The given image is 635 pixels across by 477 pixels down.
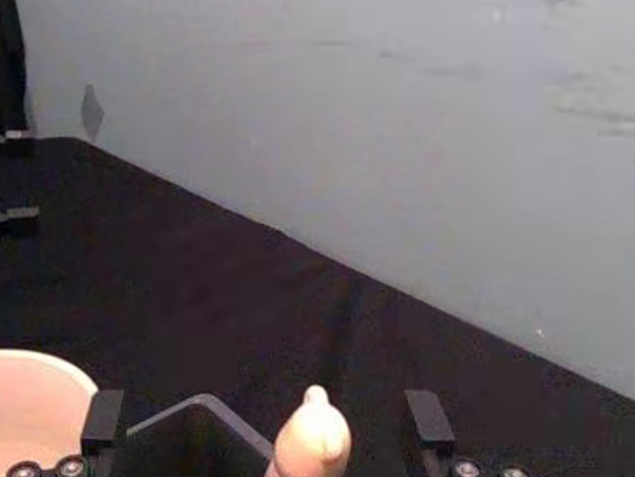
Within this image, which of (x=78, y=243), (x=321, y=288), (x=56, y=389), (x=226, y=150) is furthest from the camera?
(x=226, y=150)

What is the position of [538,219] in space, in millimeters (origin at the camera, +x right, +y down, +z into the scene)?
(135, -13, 441)

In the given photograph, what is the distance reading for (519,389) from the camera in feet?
1.404

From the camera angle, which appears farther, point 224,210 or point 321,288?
point 224,210

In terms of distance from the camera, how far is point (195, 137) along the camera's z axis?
69.6 centimetres

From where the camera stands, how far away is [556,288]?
0.448 m

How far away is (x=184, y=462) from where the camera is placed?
22.6 centimetres

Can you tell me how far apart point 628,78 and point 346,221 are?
0.816ft

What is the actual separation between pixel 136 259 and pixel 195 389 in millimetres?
188

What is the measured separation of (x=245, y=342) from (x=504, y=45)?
0.250 m

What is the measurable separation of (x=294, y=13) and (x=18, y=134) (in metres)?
0.236

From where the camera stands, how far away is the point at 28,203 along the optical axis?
690 mm

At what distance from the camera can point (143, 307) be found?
504 mm

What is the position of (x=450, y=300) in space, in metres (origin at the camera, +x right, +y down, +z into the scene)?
(0.094, 0.044, 0.513)

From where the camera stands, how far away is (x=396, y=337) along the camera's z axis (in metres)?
0.474

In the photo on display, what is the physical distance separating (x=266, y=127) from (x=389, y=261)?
166 mm

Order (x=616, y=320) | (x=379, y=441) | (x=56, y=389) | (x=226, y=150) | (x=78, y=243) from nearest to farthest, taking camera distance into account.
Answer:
(x=56, y=389)
(x=379, y=441)
(x=616, y=320)
(x=78, y=243)
(x=226, y=150)

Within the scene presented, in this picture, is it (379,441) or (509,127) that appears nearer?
(379,441)

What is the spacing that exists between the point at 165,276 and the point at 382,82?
22.8cm

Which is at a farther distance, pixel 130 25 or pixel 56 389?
pixel 130 25

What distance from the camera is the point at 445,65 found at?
45.1cm

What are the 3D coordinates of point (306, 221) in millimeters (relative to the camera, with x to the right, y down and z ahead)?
(-11, -16, 606)

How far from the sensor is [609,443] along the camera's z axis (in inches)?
15.35
